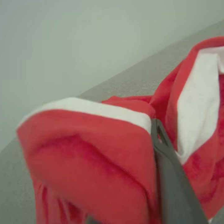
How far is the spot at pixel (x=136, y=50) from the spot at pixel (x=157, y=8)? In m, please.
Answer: 0.141 m
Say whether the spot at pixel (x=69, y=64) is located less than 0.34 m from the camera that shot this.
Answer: No
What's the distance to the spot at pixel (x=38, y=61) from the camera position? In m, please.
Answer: 0.409 m
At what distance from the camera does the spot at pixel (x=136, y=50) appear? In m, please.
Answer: 0.500 m
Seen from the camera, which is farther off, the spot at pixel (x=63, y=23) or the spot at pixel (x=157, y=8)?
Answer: The spot at pixel (x=157, y=8)
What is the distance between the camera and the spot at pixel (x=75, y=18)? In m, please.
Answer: 0.395 m
